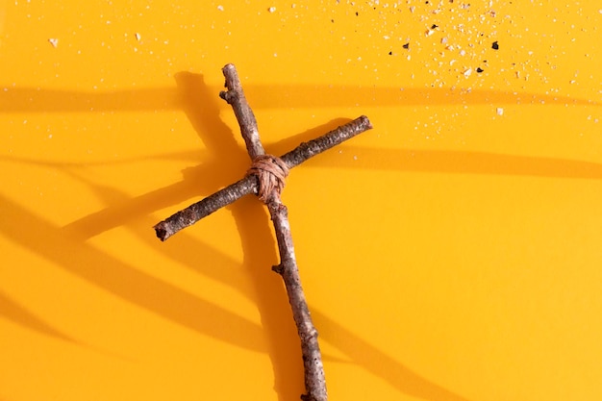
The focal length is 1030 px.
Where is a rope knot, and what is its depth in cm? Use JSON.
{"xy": [269, 176], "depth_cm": 45.5}
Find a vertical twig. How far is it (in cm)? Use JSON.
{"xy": [269, 194], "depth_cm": 45.8}
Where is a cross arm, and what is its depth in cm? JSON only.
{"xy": [252, 179], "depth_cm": 45.6}
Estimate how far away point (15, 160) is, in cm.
47.9
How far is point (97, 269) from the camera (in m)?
0.472
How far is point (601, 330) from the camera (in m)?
0.474
